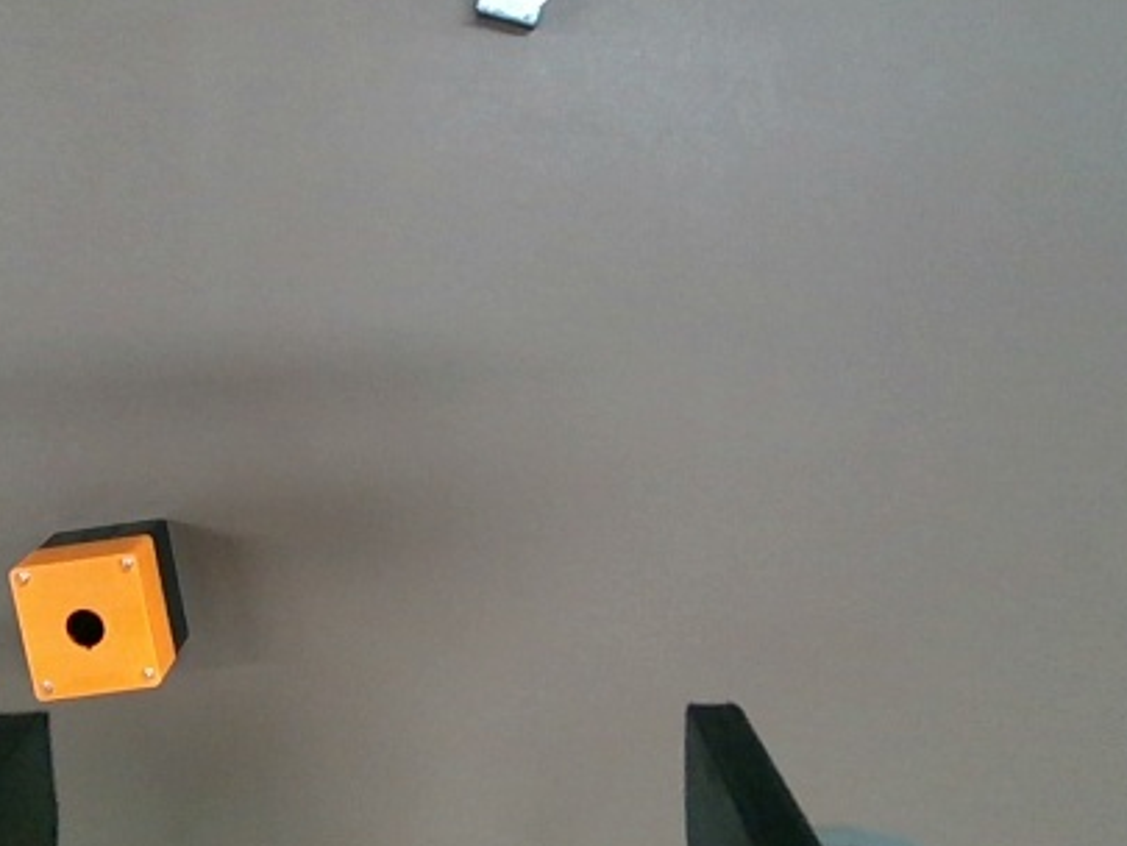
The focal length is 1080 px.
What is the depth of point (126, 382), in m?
0.63
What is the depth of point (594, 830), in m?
0.67
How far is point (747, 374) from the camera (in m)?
0.62
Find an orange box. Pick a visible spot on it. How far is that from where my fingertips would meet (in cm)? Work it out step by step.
Where the fingertips would meet: pixel (369, 727), depth ≈ 16.4 cm
Orange box: pixel (96, 594), depth ≈ 58.7 cm
Ahead = object depth - fingertip depth = 58.7 - 16.4 = 42.3 cm
Right of the fingertips ≈ -17.7 cm
Down from the fingertips ≈ 8.2 cm
Straight-line distance = sqrt(ahead^2 + right^2 + down^2) = sqrt(42.3^2 + (-17.7)^2 + 8.2^2) = 46.6 cm
